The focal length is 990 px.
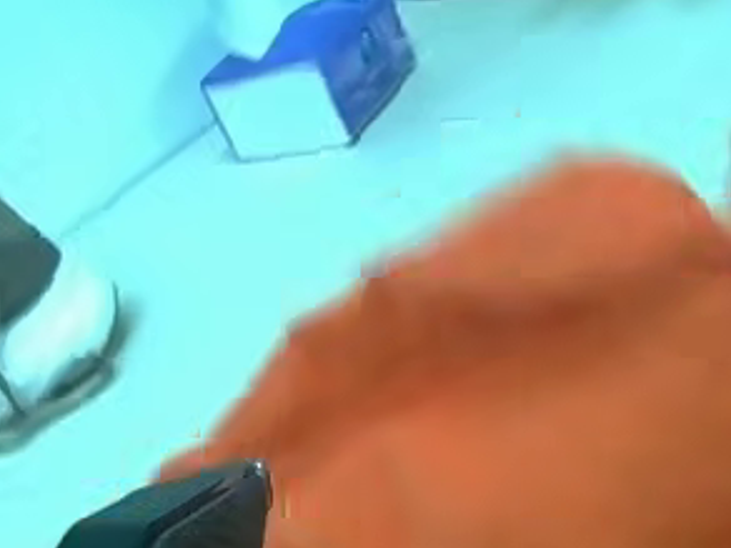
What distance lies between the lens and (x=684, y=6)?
0.66 m

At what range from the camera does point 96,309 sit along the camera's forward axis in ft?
1.71

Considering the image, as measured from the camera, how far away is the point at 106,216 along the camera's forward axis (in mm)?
711

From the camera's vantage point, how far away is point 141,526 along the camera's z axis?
7.9 cm

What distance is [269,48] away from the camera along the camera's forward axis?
670 mm
